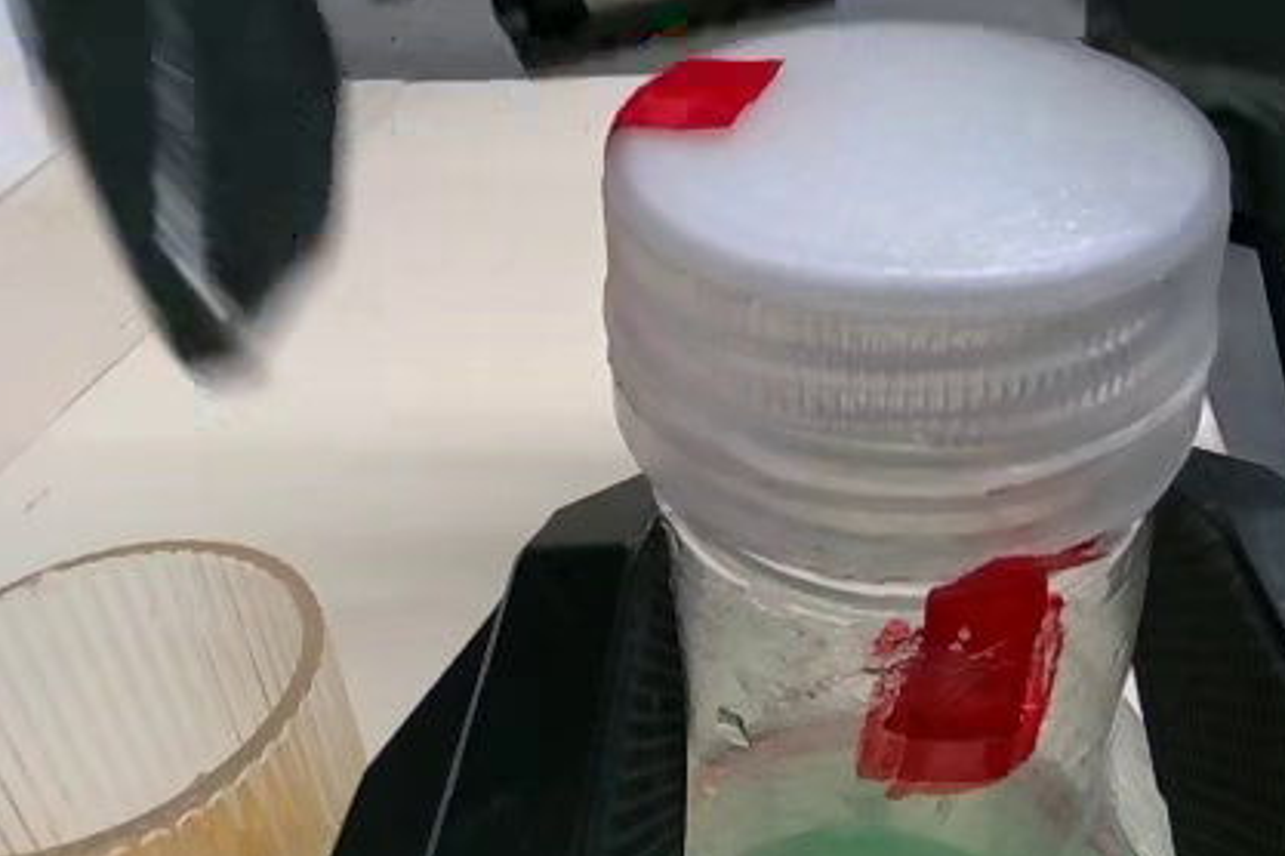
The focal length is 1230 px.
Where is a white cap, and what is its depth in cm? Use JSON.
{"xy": [913, 297], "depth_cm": 5.8}
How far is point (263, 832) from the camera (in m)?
0.193
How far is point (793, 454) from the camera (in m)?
0.063
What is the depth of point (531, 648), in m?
0.068
